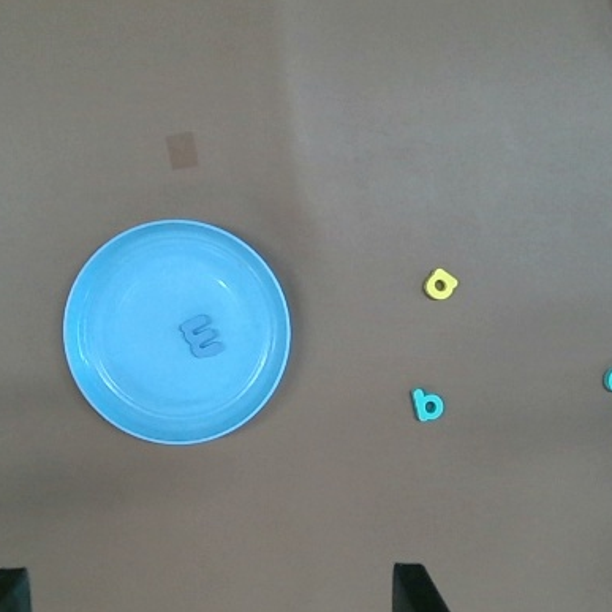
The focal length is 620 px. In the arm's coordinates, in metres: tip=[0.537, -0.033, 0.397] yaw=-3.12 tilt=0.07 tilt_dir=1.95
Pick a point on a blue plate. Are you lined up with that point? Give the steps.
Blue plate: at (176, 326)
Where the gripper would land: (232, 348)
Offset right in the image ≈ -0.050 m
Offset up in the image ≈ 0.021 m
Image right, in the arm's axes = (cos(yaw), sin(yaw)) = (cos(-3.12), sin(-3.12)) = (-1.000, -0.022)
Image up, in the arm's axes = (-sin(yaw), cos(yaw)) = (0.022, -1.000)
Move = offset right * image right + offset up * image up = -0.050 * (-1.000, -0.022) + 0.021 * (0.022, -1.000) = (0.050, -0.020) m
Goal = tip + move = (0.537, -0.033) + (0.050, -0.020) = (0.587, -0.053) m
Length of the move = sqrt(0.050^2 + (-0.020)^2) = 0.054 m
Lined up (within 0.02 m)? 0.054 >= 0.02, so no
